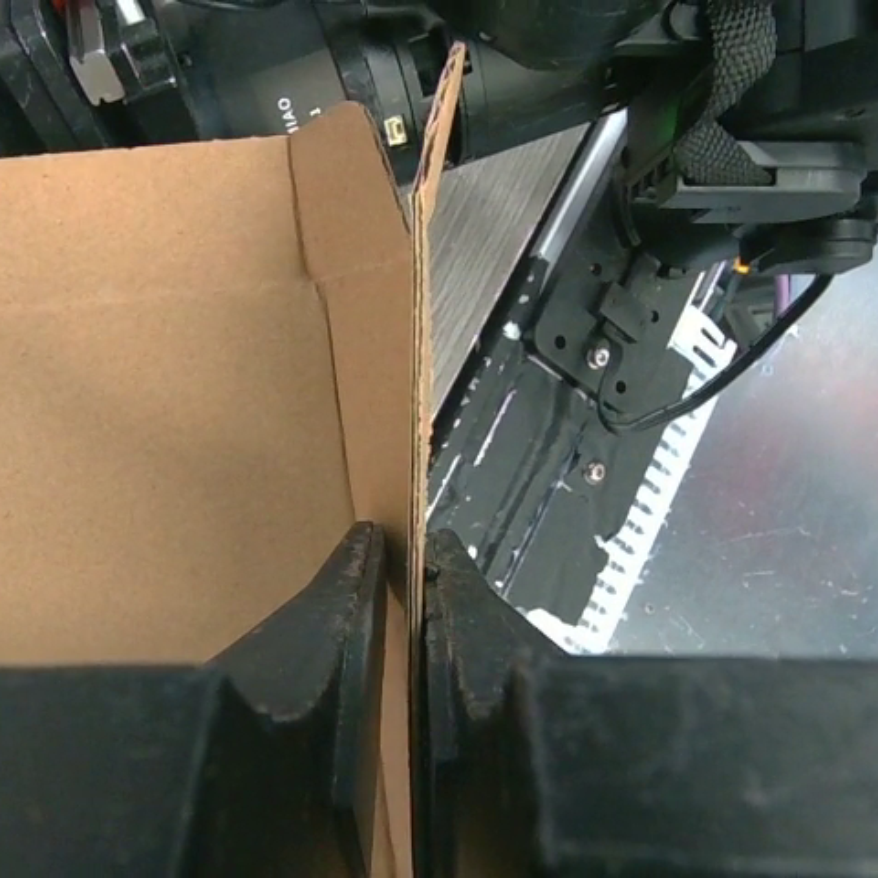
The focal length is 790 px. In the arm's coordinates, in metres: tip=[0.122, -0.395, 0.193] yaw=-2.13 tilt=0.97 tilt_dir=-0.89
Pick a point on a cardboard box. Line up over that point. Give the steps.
Cardboard box: pixel (37, 330)
Where the gripper would land: (211, 501)
Offset right in the image ≈ -0.062 m
Offset up in the image ≈ 0.038 m
Image right, in the arm's axes = (cos(yaw), sin(yaw)) = (cos(-2.13), sin(-2.13)) = (-0.531, -0.848)
Image up, in the arm's axes = (-sin(yaw), cos(yaw)) = (0.848, -0.531)
Move = offset right × image right + offset up × image up = -0.062 × (-0.531, -0.848) + 0.038 × (0.848, -0.531) = (0.065, 0.032) m
Target = tip + move = (0.122, -0.395) + (0.065, 0.032) = (0.187, -0.363) m
Distance to move = √(0.065² + 0.032²) = 0.072 m
Lined up already (within 0.02 m)? 0.072 ≥ 0.02, so no
